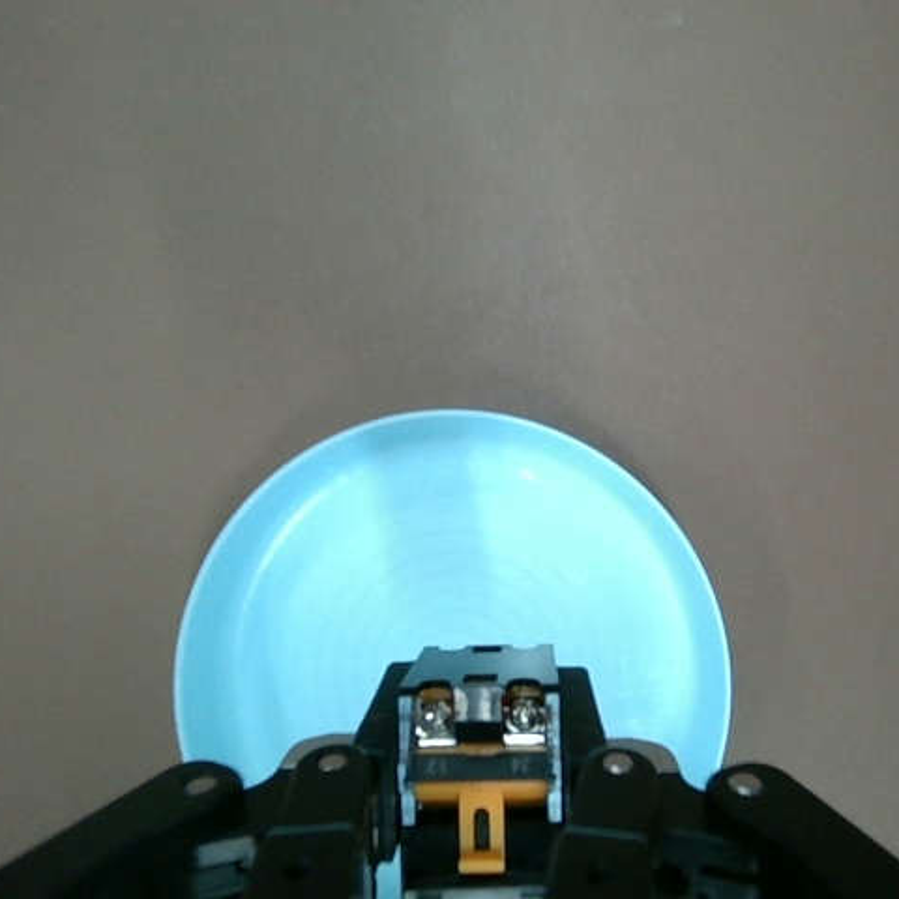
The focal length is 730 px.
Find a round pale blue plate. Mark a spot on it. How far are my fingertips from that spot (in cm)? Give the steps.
Where the fingertips would meet: at (488, 732), depth ≈ 16.4 cm
Round pale blue plate: at (446, 529), depth ≈ 25.7 cm
Ahead = object depth - fingertip depth = 25.7 - 16.4 = 9.3 cm
Right of the fingertips ≈ -2.0 cm
Down from the fingertips ≈ -3.7 cm
Total distance = √(ahead² + right² + down²) = √(9.3² + (-2.0)² + (-3.7)²) = 10.2 cm
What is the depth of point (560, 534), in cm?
25.6
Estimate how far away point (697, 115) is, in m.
0.26
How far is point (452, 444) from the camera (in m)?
0.25
